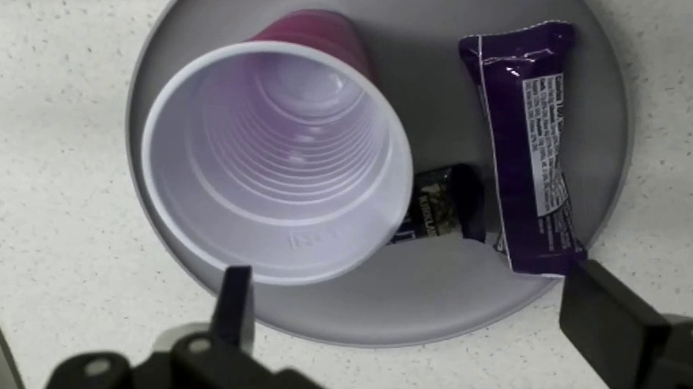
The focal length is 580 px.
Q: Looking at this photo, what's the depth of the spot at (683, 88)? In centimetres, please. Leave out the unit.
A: 30.1
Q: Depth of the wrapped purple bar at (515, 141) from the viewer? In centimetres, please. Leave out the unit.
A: 28.6
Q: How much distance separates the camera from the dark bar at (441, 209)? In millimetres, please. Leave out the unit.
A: 321
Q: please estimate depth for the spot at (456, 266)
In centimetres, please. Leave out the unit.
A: 36.4
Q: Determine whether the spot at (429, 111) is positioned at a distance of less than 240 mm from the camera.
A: no
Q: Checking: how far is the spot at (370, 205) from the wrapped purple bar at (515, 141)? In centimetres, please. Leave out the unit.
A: 9.7
